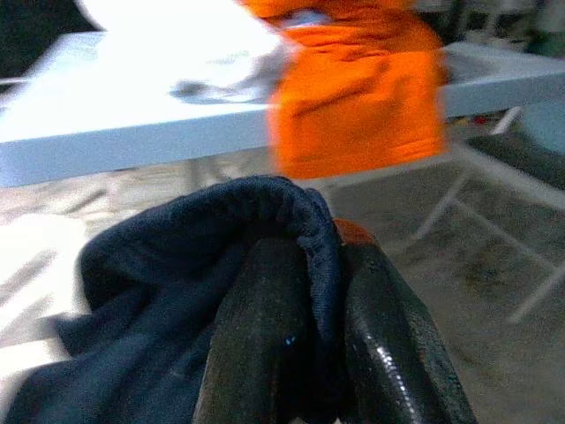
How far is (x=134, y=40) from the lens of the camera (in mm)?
432

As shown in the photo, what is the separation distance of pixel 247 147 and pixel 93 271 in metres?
0.291

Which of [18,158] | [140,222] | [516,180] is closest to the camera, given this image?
[140,222]

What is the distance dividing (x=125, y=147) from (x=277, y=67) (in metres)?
0.173

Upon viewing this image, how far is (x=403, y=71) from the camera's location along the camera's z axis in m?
0.403

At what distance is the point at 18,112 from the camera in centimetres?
35.3

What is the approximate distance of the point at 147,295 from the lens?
11.2 cm

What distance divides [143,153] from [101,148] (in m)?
0.037

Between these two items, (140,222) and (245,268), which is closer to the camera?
(245,268)

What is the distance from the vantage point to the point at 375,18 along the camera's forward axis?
42.7 cm

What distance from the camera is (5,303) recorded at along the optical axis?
106.0 cm

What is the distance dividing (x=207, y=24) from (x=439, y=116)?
10.96 inches

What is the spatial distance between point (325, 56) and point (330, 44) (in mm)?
27

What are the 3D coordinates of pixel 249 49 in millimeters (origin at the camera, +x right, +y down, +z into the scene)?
(-36, -165, 360)

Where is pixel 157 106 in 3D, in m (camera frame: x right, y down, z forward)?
(-0.132, -0.109, 0.369)

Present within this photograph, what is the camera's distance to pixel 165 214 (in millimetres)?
91

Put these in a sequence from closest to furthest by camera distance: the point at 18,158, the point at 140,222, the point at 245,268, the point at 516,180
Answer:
the point at 245,268 < the point at 140,222 < the point at 18,158 < the point at 516,180

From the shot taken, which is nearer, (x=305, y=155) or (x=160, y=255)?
(x=160, y=255)

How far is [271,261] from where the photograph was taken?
0.220ft

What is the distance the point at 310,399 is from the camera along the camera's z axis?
64 mm

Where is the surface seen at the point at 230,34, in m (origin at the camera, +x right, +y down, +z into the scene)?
(-0.055, -0.181, 0.361)

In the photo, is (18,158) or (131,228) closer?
(131,228)

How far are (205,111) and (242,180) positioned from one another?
301 millimetres
